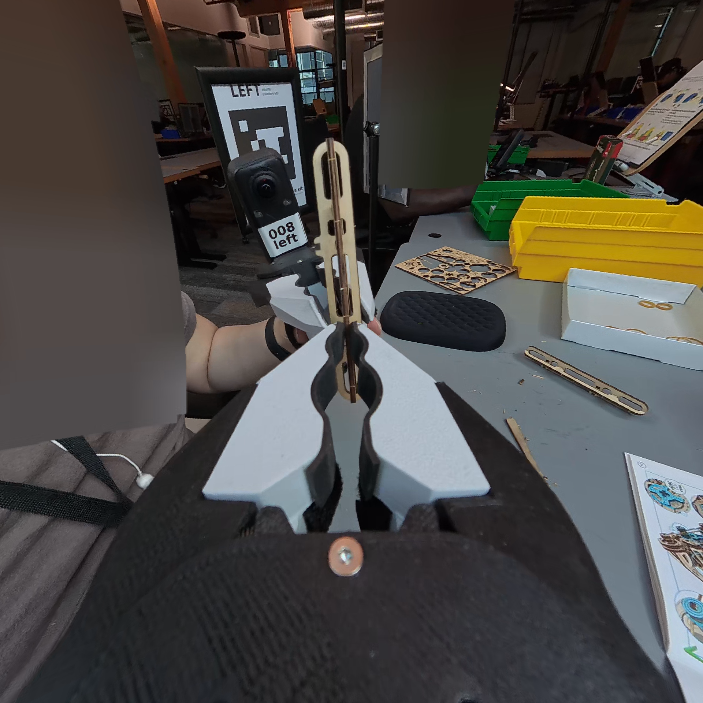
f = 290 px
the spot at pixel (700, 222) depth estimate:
518 mm
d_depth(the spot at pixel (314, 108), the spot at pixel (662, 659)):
4793 mm
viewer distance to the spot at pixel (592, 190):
767 mm
